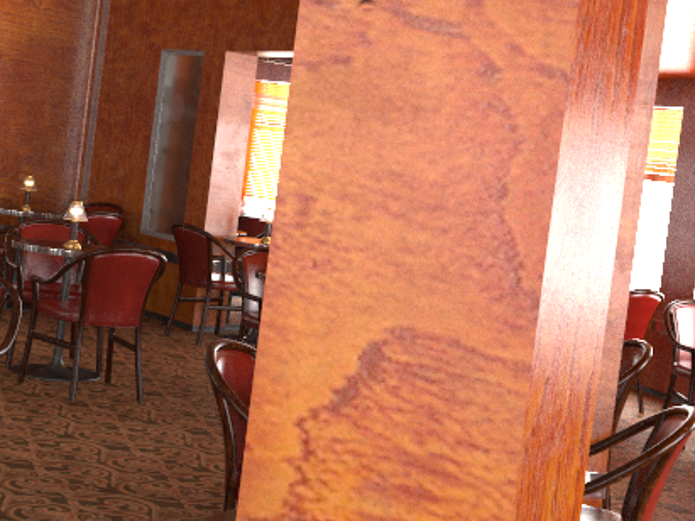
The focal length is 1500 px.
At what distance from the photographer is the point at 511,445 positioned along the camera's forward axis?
1.33 m

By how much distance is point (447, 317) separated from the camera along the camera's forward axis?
53.2 inches

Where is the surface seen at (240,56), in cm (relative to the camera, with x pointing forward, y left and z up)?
(1093, 77, 149)

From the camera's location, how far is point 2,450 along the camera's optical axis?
21.0 ft

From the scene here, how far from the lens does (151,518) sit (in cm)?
558

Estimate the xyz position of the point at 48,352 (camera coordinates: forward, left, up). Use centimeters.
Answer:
(920, 181, -56)

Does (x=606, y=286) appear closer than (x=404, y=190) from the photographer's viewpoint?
No

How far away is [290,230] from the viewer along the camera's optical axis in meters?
1.41

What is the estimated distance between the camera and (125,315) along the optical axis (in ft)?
25.7

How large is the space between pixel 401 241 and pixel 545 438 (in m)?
0.24

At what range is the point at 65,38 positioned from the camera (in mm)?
12182

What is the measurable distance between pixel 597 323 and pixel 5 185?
35.4ft

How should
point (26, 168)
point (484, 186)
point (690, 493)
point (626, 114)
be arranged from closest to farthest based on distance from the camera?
point (484, 186)
point (626, 114)
point (690, 493)
point (26, 168)

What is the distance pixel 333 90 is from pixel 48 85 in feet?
36.3

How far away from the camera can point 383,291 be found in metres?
1.37

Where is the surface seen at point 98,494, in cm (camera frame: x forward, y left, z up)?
(584, 95, -90)

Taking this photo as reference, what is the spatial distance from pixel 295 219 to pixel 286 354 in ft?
0.42

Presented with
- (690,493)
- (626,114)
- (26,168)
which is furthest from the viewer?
(26,168)

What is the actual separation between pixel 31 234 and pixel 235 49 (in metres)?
2.46

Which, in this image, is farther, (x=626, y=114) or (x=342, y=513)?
(x=626, y=114)

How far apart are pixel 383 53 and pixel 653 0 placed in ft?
11.1

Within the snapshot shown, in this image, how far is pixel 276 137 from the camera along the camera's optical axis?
37.2ft
